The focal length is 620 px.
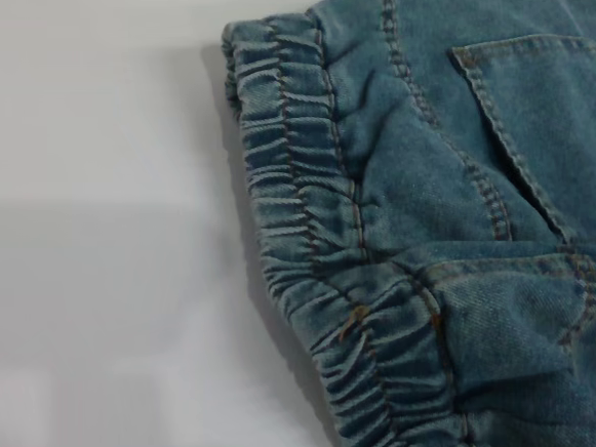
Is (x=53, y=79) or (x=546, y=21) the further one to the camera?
(x=546, y=21)

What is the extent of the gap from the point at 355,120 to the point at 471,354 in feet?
0.374

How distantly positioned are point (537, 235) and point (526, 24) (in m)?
0.129

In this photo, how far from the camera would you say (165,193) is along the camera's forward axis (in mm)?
244

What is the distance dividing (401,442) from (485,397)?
3.5 centimetres

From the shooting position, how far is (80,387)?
0.208 metres

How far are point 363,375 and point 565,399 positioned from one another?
7.2cm

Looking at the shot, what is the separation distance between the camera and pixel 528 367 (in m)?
0.223

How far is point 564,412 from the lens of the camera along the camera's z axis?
0.218 m

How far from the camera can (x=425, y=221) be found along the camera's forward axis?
0.825ft

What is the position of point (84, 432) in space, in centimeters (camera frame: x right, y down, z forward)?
(-6.9, 6.8, 20.3)

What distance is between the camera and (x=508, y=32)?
32.4 centimetres

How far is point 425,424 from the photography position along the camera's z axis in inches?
8.43

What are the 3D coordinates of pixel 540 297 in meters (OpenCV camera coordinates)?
(0.092, 0.028, 0.238)

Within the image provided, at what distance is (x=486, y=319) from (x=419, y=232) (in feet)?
0.146

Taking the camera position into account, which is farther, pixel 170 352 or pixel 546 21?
pixel 546 21

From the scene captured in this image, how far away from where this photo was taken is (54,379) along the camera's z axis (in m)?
0.207

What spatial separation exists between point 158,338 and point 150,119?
89 millimetres

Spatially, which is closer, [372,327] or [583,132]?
[372,327]

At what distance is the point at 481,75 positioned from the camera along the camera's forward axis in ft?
0.992

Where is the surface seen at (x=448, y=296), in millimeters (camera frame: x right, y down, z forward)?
(55, 27, 226)
